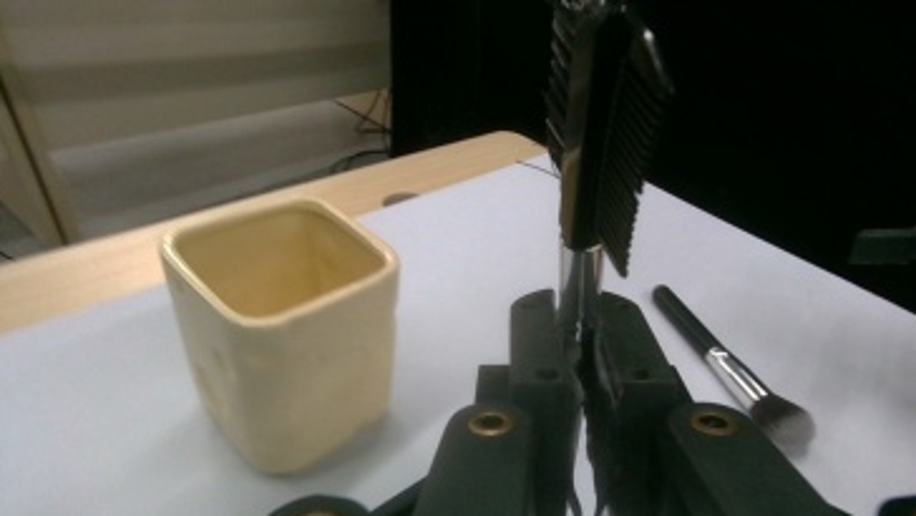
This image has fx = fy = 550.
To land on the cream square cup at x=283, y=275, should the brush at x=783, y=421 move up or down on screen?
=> up
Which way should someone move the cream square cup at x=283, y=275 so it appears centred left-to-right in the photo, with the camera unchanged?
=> right
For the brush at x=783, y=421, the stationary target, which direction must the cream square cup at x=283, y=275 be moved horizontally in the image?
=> right
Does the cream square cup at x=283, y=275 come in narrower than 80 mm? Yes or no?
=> no
